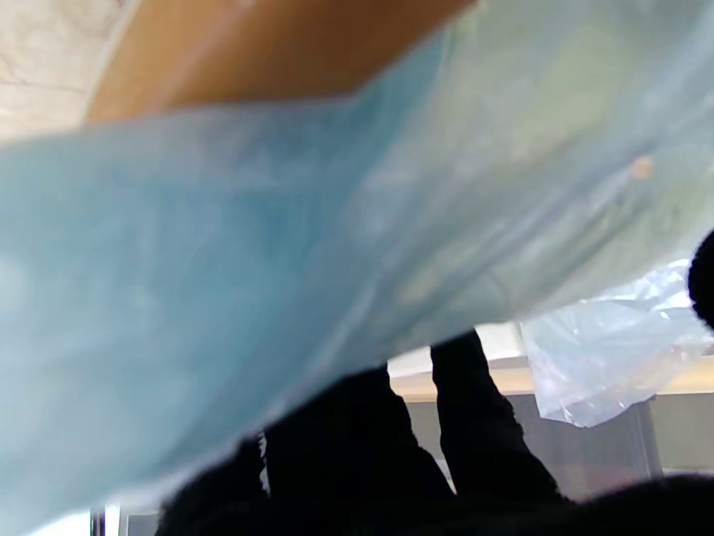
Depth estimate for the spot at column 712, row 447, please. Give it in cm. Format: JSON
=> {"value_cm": 29.0}
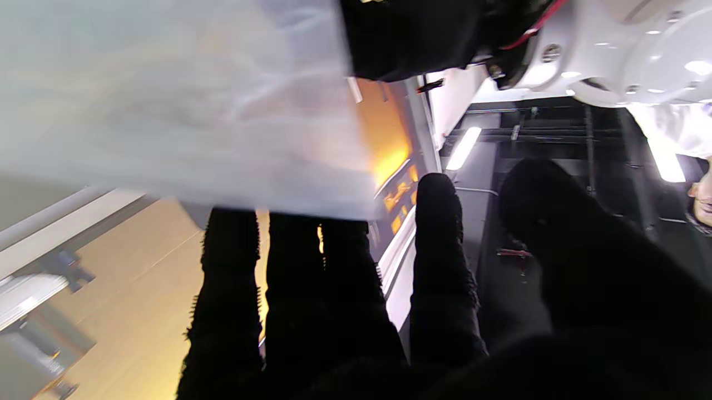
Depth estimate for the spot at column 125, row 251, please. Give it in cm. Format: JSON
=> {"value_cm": 42.8}
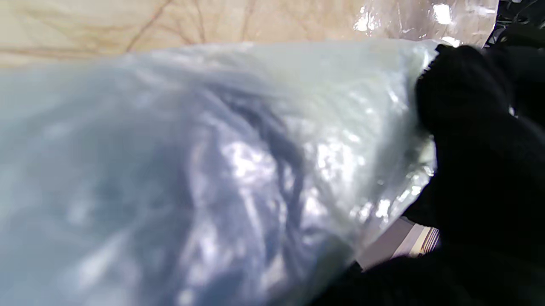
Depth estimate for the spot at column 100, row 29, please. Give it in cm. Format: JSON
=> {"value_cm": 6.9}
